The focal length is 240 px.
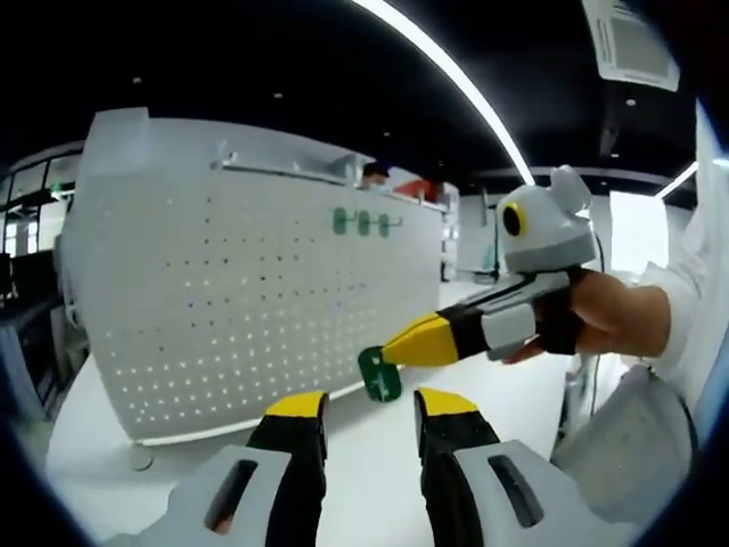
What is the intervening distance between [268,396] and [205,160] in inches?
107.96

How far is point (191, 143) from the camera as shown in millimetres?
1809

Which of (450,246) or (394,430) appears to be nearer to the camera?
(394,430)

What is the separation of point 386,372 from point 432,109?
3.380m

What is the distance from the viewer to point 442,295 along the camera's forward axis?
4.648 ft

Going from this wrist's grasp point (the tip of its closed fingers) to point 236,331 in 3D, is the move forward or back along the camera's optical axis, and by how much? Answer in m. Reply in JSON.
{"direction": "forward", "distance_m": 0.160}

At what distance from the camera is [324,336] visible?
0.384 metres

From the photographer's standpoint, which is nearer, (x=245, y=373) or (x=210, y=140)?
(x=245, y=373)

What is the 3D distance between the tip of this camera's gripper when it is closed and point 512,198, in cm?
15.5

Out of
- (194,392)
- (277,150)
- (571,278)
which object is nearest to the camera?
(571,278)

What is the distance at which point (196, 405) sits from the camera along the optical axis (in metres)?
0.241

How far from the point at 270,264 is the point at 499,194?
558.6cm

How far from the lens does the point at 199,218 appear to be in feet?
0.776

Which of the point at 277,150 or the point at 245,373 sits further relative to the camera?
the point at 277,150

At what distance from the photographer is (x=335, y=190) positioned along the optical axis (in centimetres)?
36.8

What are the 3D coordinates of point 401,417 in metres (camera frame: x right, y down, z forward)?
(0.057, 0.230, 0.353)

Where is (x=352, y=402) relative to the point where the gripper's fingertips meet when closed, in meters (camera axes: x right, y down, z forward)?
(-0.024, 0.173, 0.272)

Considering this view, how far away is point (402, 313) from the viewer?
518mm

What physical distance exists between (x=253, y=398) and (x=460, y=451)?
0.345 metres

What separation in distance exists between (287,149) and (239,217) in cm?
296.1

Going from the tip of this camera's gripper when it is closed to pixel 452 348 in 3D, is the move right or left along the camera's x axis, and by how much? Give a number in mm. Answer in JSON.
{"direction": "right", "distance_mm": 52}

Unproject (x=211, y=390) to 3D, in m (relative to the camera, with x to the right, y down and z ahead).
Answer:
(-0.216, 0.154, 0.258)

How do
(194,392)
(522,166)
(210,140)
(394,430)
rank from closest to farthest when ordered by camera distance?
(194,392) < (394,430) < (210,140) < (522,166)

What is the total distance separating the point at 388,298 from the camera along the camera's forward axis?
0.480 metres

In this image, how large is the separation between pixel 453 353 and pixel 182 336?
30.1 centimetres

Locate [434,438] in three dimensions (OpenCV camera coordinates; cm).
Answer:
(2.2, 5.1, 6.4)

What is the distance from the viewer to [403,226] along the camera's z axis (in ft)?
1.609
